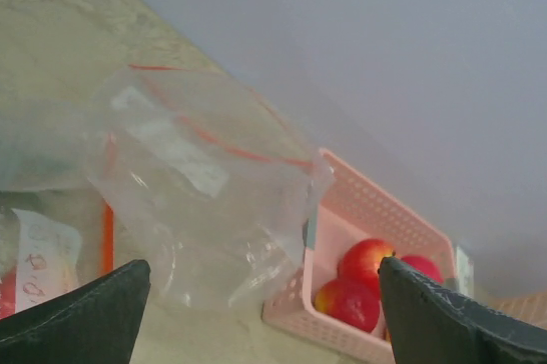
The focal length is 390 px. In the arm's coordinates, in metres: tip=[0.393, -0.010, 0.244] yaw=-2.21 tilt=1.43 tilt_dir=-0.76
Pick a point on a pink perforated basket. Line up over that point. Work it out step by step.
Pink perforated basket: at (356, 210)
Going straight down, the gripper lands at: (79, 355)
Gap right in the image ≈ 0.307 m
Gap up in the image ≈ 0.226 m
Image right, in the arm's axes = (cos(yaw), sin(yaw)) = (cos(-2.21), sin(-2.21)) = (-0.597, -0.803)
Image up, in the arm's axes = (-sin(yaw), cos(yaw)) = (0.803, -0.597)
Move = gap right × image right + gap up × image up = 0.307 × (-0.597, -0.803) + 0.226 × (0.803, -0.597) = (-0.002, -0.381) m
Target = tip + move = (0.393, -0.010) + (-0.002, -0.381) = (0.391, -0.391) m
Distance to move = √((-0.002)² + (-0.381)²) = 0.381 m
Lined up to begin with (within 0.02 m)? 0.381 ≥ 0.02, so no
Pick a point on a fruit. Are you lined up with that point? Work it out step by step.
Fruit: at (345, 300)
Going straight down, the gripper lands at: (79, 355)
Gap right in the image ≈ 0.236 m
Gap up in the image ≈ 0.075 m
Image right, in the arm's axes = (cos(yaw), sin(yaw)) = (cos(-2.21), sin(-2.21)) = (-0.597, -0.803)
Image up, in the arm's axes = (-sin(yaw), cos(yaw)) = (0.803, -0.597)
Move = gap right × image right + gap up × image up = 0.236 × (-0.597, -0.803) + 0.075 × (0.803, -0.597) = (-0.081, -0.234) m
Target = tip + move = (0.393, -0.010) + (-0.081, -0.234) = (0.312, -0.244) m
Distance to move = √((-0.081)² + (-0.234)²) = 0.248 m
Lined up (within 0.02 m)? 0.248 ≥ 0.02, so no
